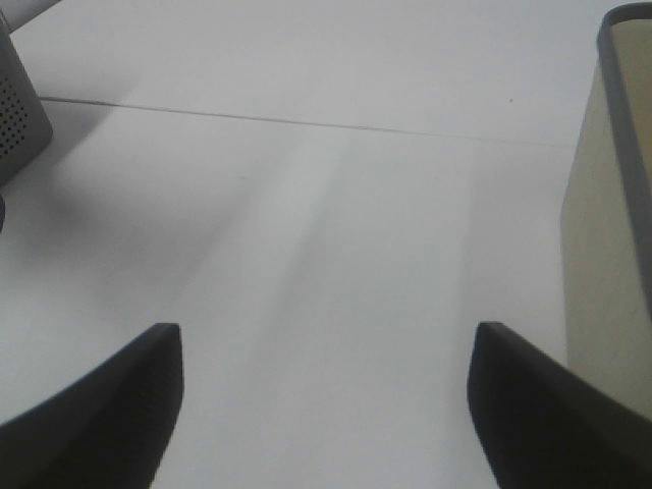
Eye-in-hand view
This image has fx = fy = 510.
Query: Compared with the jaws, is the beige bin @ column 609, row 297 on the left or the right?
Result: right
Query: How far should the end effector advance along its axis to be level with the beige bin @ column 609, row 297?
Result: 18 centimeters
